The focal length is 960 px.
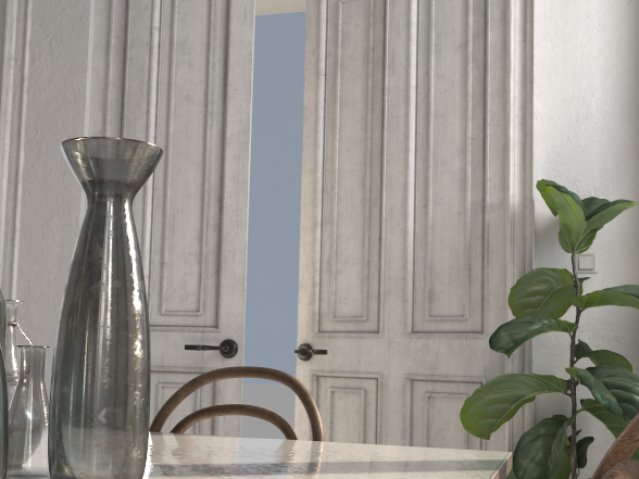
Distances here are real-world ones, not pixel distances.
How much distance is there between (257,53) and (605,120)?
41184 millimetres

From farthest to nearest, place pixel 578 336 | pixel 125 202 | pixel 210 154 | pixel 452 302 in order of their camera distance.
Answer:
pixel 210 154, pixel 452 302, pixel 578 336, pixel 125 202

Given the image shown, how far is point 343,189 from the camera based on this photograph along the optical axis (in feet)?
14.3

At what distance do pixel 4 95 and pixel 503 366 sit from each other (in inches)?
100

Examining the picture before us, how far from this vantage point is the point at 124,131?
430 cm

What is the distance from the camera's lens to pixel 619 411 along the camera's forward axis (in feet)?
9.90

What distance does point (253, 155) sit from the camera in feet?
149

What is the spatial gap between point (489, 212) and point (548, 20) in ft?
2.58

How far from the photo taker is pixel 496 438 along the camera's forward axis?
12.3 ft

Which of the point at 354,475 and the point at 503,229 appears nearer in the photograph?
the point at 354,475

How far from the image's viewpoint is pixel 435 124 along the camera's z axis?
4104mm

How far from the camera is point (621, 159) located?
3.74 m

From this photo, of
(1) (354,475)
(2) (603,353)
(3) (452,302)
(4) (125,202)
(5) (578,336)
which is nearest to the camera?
(4) (125,202)

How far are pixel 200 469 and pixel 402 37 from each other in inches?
127

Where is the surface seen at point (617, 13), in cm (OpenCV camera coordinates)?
(114, -87, 382)

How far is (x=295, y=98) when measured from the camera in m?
44.7

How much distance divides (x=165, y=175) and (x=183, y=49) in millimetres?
572

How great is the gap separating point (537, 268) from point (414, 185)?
2.61ft

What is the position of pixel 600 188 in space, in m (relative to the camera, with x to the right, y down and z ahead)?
(1.06, -0.19, 3.74)

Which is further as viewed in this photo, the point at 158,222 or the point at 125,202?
the point at 158,222

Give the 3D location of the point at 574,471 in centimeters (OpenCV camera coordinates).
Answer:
(85, 78, 327)

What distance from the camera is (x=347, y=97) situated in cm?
440

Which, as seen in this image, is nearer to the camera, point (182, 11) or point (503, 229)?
point (503, 229)
